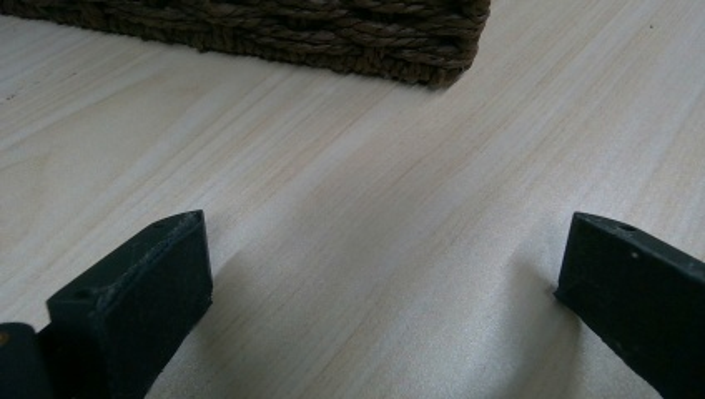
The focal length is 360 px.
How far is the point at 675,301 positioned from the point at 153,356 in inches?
3.58

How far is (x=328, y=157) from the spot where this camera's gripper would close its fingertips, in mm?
28

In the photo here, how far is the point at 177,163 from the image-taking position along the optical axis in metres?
0.115

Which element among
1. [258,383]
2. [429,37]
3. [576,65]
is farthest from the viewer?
[576,65]

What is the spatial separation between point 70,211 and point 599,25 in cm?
20.4

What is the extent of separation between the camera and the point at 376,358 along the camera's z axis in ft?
0.295

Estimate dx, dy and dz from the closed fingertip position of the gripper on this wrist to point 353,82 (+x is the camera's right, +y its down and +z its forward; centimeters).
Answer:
(-0.9, -5.0, 1.8)

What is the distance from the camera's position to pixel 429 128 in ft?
0.400

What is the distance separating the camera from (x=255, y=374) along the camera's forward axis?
8.8cm

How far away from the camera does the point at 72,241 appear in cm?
10.3

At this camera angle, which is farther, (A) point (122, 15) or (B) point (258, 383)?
(A) point (122, 15)

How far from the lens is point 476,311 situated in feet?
0.312

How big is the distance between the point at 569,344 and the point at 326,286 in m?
0.064

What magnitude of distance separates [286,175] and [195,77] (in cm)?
5.6

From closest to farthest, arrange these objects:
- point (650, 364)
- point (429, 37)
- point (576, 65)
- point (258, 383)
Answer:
point (650, 364) < point (258, 383) < point (429, 37) < point (576, 65)

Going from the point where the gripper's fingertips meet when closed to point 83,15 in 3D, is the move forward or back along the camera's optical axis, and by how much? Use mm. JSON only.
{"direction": "forward", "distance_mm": 22}

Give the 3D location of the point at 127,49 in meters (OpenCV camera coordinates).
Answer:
(-0.087, -0.058, 0.138)

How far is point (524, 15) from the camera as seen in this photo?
150 mm

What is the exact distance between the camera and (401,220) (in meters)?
0.106

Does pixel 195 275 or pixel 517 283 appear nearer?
pixel 195 275

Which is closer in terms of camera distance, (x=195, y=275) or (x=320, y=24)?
(x=195, y=275)

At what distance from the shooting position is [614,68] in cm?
13.6

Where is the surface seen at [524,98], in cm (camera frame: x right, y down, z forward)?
(6.2, -3.6, 12.9)

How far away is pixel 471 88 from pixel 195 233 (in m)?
0.105

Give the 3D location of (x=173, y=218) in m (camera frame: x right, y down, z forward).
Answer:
(-0.039, 0.004, 0.079)

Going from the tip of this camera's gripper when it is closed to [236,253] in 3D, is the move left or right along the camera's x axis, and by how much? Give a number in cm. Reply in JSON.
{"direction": "left", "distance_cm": 4.2}

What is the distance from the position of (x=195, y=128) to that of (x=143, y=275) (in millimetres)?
73
